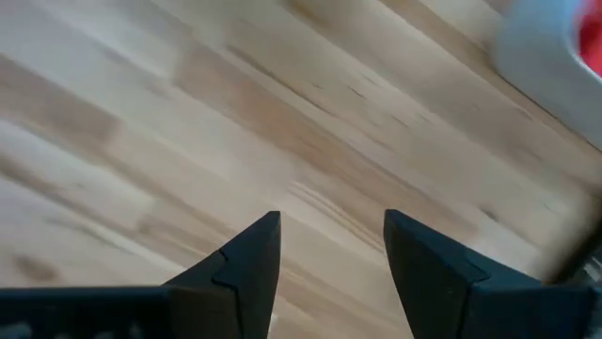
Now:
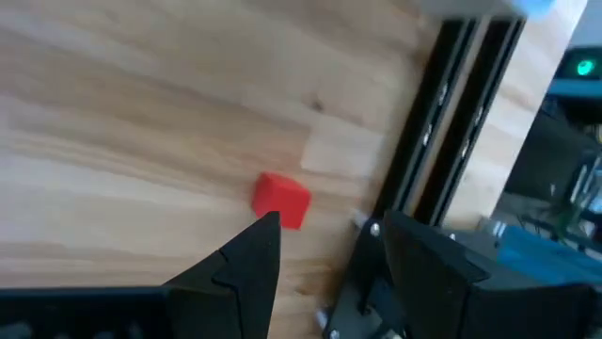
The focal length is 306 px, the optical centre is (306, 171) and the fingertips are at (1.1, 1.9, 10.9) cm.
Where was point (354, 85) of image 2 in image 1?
[527, 204]
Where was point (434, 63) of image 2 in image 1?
out of view
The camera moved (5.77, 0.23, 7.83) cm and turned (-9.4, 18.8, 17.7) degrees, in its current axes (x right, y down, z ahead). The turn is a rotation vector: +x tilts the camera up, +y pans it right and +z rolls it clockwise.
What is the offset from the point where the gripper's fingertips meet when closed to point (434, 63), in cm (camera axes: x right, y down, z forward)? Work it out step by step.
Match in image 1: out of view, so can't triangulate
Depth by eye ≈ 26.7 cm
Right of the camera = (x − centre x) × depth ÷ focal length = (434 − 306) × 26.7 ÷ 306 = 11.2 cm
Down from the camera = (y − centre y) × depth ÷ focal length = (63 − 171) × 26.7 ÷ 306 = -9.4 cm
Offset = (right, down, depth) − fingertips = (11.2, -9.4, 26.7) − (1.1, 1.9, 10.9) = (10.1, -11.3, 15.8) cm
Between the fingers? no
